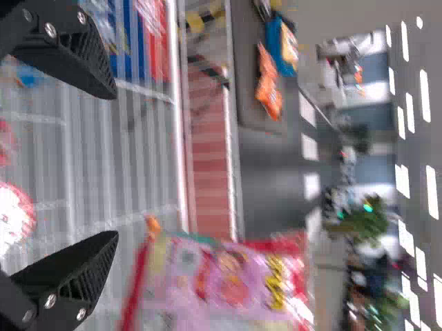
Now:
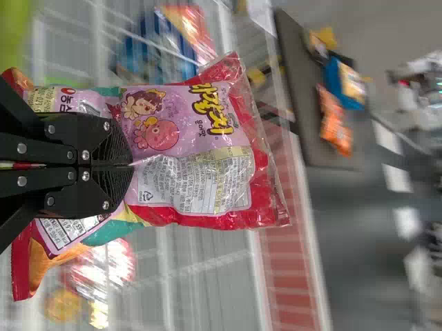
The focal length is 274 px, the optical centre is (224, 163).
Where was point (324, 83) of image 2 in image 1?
[265, 42]
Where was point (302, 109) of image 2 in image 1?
[241, 64]
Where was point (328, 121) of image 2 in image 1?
[264, 81]
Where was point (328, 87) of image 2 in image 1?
[268, 48]
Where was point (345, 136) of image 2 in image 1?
[276, 99]
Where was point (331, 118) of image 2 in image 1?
[267, 80]
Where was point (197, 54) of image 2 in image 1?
out of view
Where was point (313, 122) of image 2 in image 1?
[249, 81]
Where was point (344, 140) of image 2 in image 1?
[274, 103]
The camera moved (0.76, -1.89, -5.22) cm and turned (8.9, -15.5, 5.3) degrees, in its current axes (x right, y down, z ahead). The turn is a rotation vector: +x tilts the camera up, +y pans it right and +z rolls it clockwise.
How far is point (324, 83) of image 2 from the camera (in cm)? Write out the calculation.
In image 1: (265, 42)
Lens distortion: small
Without the rotation = (265, 42) rotated by (-8.9, 15.5, -5.3) degrees = (331, 77)
Disparity in x = 331 − 324 = 7 px, too small to triangulate
Depth ≈ 145.4 cm
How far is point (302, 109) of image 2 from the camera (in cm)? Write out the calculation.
In image 1: (241, 64)
Lens distortion: small
Without the rotation = (241, 64) rotated by (-8.9, 15.5, -5.3) degrees = (309, 102)
Disparity in x = 309 − 302 = 7 px, too small to triangulate
Depth ≈ 116.7 cm
